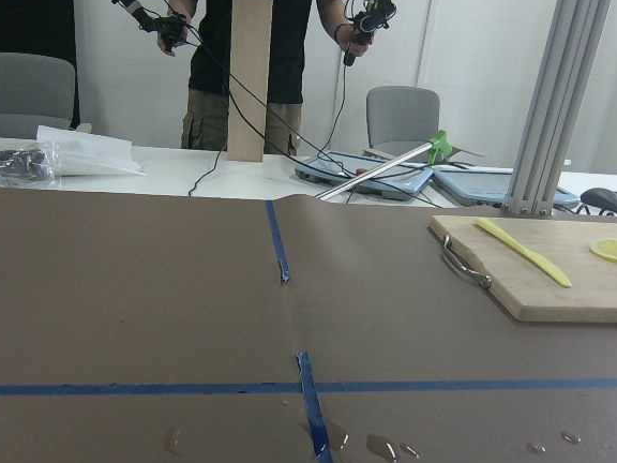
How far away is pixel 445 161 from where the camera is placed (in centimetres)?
140.2

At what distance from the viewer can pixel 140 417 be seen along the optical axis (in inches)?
12.39

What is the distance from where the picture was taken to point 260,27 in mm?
1183

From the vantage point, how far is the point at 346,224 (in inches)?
26.11

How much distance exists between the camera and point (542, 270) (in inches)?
21.36

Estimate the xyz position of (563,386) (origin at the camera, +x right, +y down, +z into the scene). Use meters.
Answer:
(0.197, 0.120, 0.388)

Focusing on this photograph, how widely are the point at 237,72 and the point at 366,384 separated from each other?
100.3 cm

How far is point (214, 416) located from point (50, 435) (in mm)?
97

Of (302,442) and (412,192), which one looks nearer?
(302,442)

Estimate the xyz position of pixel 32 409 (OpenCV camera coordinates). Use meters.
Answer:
(-0.175, 0.113, 0.311)

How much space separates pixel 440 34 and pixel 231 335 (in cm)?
249.9

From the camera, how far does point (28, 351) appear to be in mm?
363

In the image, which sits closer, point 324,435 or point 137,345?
point 324,435

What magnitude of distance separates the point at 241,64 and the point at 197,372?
0.988m

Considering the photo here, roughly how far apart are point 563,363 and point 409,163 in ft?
3.037

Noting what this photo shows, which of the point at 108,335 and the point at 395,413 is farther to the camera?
the point at 108,335

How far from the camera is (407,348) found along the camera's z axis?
0.414 meters

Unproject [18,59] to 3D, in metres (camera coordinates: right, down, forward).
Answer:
(-1.176, -0.698, 1.991)

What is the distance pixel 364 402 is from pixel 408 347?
0.274 ft

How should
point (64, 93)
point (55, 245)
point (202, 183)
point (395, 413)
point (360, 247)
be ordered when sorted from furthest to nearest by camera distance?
1. point (64, 93)
2. point (202, 183)
3. point (360, 247)
4. point (55, 245)
5. point (395, 413)

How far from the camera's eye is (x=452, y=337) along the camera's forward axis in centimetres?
43.6

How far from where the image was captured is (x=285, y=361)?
381mm

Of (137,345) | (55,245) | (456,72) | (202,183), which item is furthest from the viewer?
(456,72)
